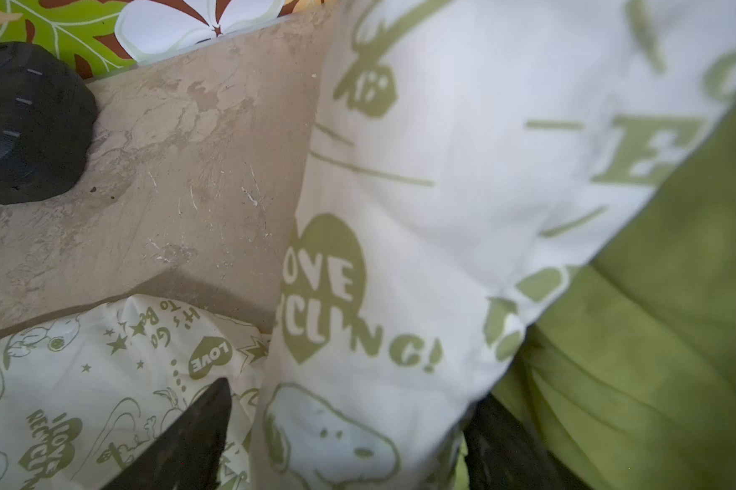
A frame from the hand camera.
Input: Say how far the tool tip is from the jacket. Report lengths in centimeters. Round it. Tell me briefly.
Output: Something like 7 cm.
Input: The gripper needs to line up with the black case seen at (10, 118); what side-to-side move does that take? Report lengths in centimeters. Round it. Tell me briefly.
Output: 28 cm left.
Input: What is the up/down distance the TCP must travel in the tool frame to align with the black case? Report lengths in centimeters. Round it. Answer in a sentence.
Output: Moving 6 cm up aligns it.
Input: Report the depth value at the black case. Report lengths in centimeters. Round it. Answer in a sentence.
Output: It's roughly 24 cm from the lens.
